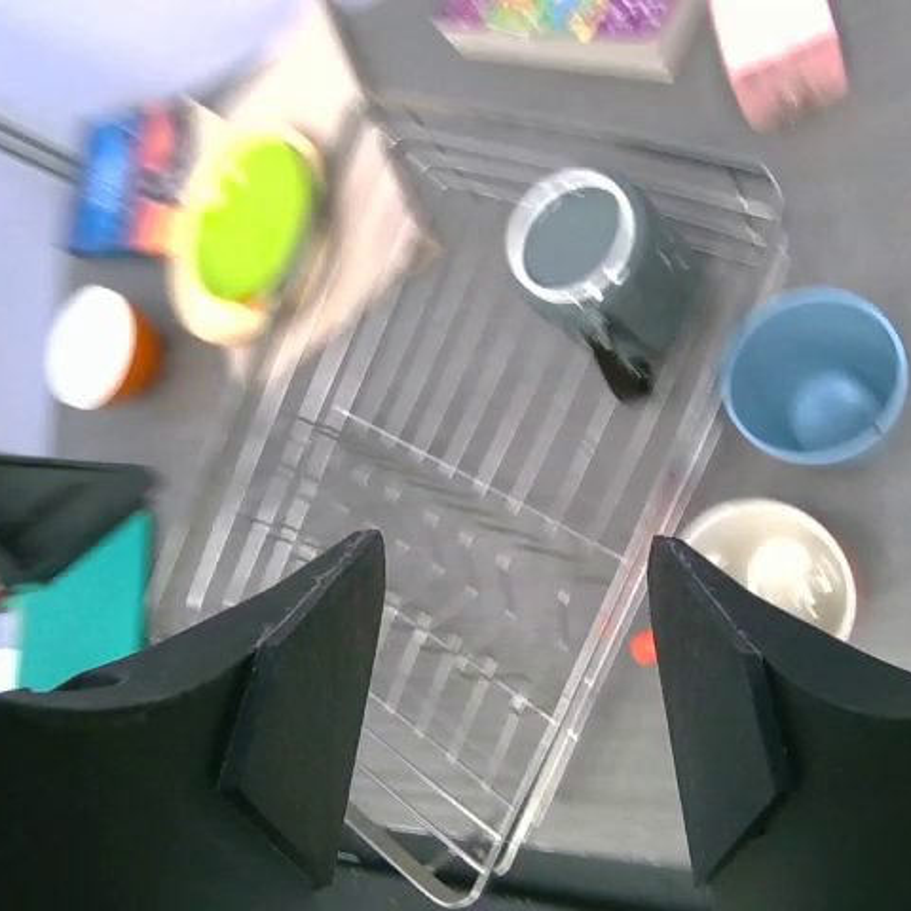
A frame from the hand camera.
Question: Would turning the camera to the right make the light blue mug drift toward the edge of the frame?
Answer: no

Question: To tow the light blue mug closer to the centre of the photo, which side of it should the rope be tied to, right or left?
Answer: left

